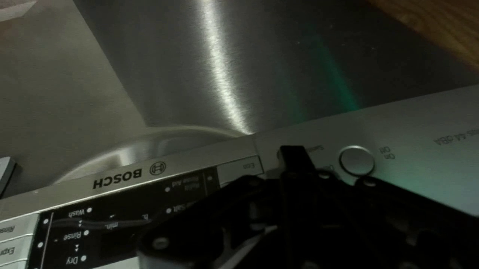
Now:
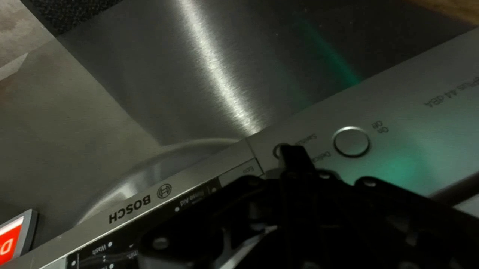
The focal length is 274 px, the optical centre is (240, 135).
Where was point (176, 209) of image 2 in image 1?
[167, 189]
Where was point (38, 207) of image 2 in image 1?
[17, 157]
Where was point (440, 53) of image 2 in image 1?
[455, 96]
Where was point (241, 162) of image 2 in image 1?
[243, 156]
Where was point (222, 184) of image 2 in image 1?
[220, 176]
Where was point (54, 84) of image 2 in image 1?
[58, 38]
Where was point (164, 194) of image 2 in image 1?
[157, 171]
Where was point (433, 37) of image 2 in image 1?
[449, 80]
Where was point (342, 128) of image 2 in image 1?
[349, 146]
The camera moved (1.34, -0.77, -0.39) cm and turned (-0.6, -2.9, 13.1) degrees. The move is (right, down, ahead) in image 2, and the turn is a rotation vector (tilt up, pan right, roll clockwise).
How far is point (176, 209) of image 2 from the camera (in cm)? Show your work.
Same point in image 1: (167, 189)
Lens distortion: small
With the camera's turn undone = (167, 189) rotated by (0.6, 2.9, -13.1) degrees = (195, 199)
Shift in x = 195 - 176 = 19 px
Pixels from centre = 195 - 240 = -45 px
Depth = (focal length × move right - pixels from centre × move ahead) / shift = (274 × 1.34 - (-45) × (-0.39)) / 19 = (367.16 - 17.55) / 19 = 349.61 / 19 = 18.4 cm
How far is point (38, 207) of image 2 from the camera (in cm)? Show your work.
Same point in image 1: (17, 157)
Lens distortion: small
With the camera's turn undone = (17, 157) rotated by (0.6, 2.9, -13.1) degrees = (49, 200)
Shift in x = 49 - 38 = 11 px
Pixels from centre = 49 - 240 = -191 px
Depth = (focal length × move right - pixels from centre × move ahead) / shift = (274 × 1.34 - (-191) × (-0.39)) / 11 = (367.16 - 74.49) / 11 = 292.67 / 11 = 26.6 cm
